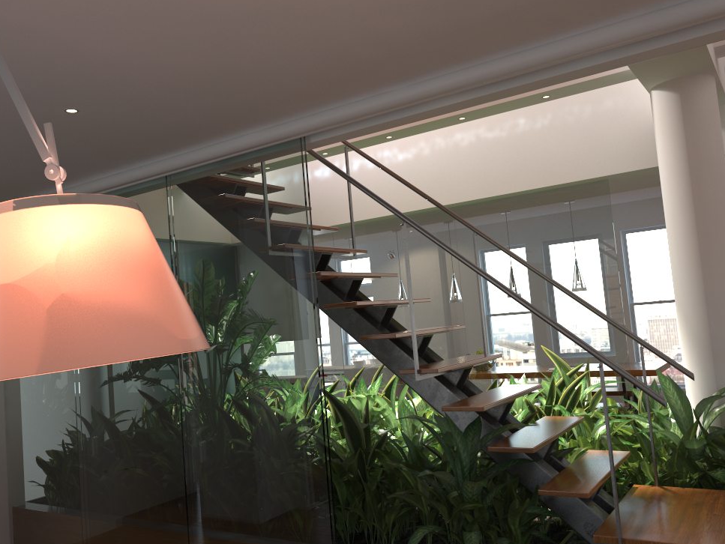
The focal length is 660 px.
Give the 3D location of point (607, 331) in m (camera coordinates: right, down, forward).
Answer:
(1.72, 0.42, 4.69)

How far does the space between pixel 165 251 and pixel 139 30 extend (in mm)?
1726

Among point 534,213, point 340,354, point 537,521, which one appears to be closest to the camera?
point 537,521

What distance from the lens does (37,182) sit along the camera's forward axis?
372 centimetres

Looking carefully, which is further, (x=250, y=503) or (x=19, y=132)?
(x=250, y=503)

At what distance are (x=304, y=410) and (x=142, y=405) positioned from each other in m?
1.13

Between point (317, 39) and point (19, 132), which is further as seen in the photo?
point (19, 132)

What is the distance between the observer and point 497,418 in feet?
10.3

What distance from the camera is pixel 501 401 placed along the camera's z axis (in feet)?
9.82

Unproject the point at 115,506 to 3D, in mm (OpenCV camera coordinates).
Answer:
(-1391, 1325, 3743)

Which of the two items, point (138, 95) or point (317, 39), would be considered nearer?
point (317, 39)

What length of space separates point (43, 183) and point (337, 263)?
9.00 ft

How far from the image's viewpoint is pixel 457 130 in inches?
204

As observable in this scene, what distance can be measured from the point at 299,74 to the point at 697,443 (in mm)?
2511

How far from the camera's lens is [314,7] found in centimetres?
194

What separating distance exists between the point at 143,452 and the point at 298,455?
42.6 inches

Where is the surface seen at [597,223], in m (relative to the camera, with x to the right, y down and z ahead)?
(1.66, -0.34, 4.74)

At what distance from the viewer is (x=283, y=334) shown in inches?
122

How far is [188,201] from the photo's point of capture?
3458 mm

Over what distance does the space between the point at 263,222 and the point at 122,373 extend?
1317mm

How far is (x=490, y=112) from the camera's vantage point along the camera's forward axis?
435 centimetres

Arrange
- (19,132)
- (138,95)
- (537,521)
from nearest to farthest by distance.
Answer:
(138,95)
(19,132)
(537,521)

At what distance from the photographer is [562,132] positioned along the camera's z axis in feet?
15.5
